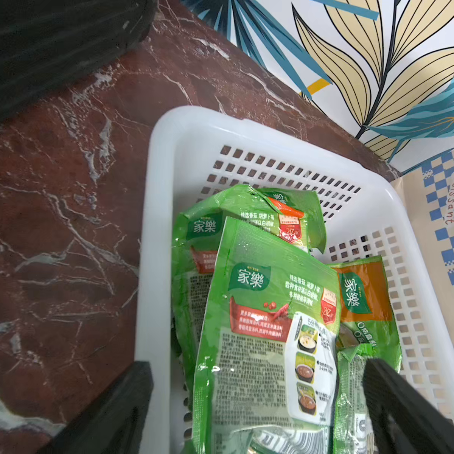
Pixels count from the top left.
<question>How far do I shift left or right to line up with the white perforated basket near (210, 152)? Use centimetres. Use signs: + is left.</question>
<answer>3.4</answer>
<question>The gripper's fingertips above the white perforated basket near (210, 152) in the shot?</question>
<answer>no</answer>
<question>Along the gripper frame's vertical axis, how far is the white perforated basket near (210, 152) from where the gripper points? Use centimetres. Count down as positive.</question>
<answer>-4.9</answer>
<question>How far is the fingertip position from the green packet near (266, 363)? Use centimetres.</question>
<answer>7.1</answer>
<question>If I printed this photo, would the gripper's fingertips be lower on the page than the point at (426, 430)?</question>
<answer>no</answer>
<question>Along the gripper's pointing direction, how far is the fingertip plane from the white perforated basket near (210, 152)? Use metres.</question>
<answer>0.127</answer>
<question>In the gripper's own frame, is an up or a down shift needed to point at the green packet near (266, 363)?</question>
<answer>down</answer>
